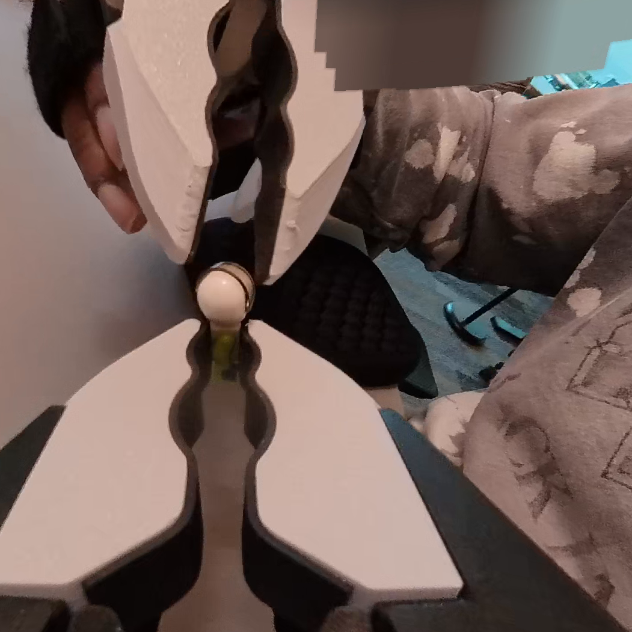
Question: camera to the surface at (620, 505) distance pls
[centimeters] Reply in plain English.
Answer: The surface at (620, 505) has a depth from the camera of 23.3 centimeters.

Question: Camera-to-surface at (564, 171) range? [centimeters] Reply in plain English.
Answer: Measured from the camera, the surface at (564, 171) is 35.7 centimeters away.

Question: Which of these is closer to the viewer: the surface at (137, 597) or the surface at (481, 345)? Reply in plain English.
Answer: Of the surface at (137, 597) and the surface at (481, 345), the lower depth value goes to the surface at (137, 597).

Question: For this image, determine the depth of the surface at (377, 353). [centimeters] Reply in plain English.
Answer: Judging by eye, the surface at (377, 353) is 33.0 centimeters from the camera.

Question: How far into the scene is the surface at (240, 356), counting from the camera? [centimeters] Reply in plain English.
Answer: The surface at (240, 356) appears at a camera distance of 12.6 centimeters.

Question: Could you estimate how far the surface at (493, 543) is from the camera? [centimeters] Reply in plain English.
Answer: From where the picture was taken, the surface at (493, 543) is about 7.3 centimeters away.

